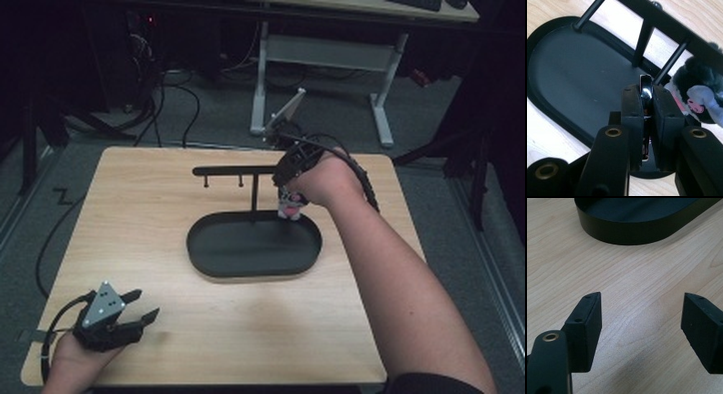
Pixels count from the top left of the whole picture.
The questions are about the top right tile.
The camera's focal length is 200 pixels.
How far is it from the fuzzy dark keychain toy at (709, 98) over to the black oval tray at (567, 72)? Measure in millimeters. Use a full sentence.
The distance separating the fuzzy dark keychain toy at (709, 98) and the black oval tray at (567, 72) is roughly 221 millimeters.
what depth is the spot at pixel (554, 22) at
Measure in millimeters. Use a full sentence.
The scene depth at the spot at pixel (554, 22) is 296 millimeters.
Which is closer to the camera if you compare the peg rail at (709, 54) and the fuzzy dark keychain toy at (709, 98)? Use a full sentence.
In the depth comparison of the peg rail at (709, 54) and the fuzzy dark keychain toy at (709, 98), the closer one is the peg rail.
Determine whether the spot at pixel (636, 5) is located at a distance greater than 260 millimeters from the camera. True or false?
false
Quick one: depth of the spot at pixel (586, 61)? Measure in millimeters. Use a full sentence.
Measured from the camera, the spot at pixel (586, 61) is 317 millimeters away.
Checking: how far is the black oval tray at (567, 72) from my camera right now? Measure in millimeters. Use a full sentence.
The distance between the camera and the black oval tray at (567, 72) comes out to 316 millimeters.
